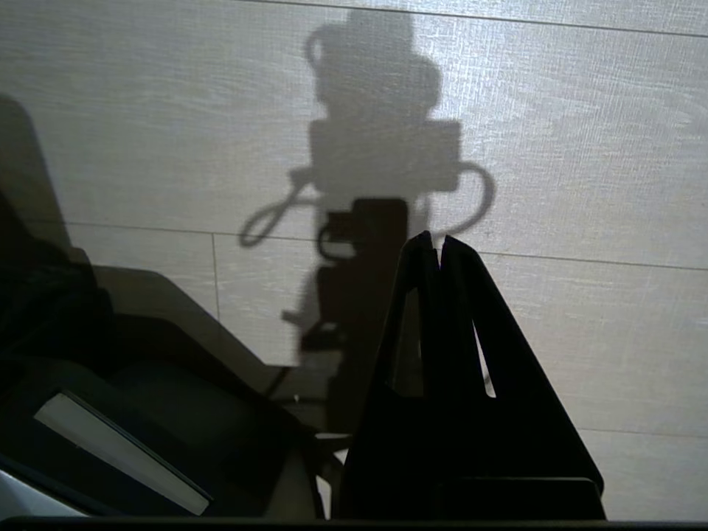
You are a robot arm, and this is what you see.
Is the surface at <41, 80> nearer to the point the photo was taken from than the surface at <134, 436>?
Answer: no
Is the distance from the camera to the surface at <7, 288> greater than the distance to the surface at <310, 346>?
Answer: no
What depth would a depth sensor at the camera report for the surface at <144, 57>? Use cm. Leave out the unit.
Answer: 40
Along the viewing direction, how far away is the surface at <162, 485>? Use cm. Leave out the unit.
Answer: 30
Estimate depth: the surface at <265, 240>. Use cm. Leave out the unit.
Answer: 46
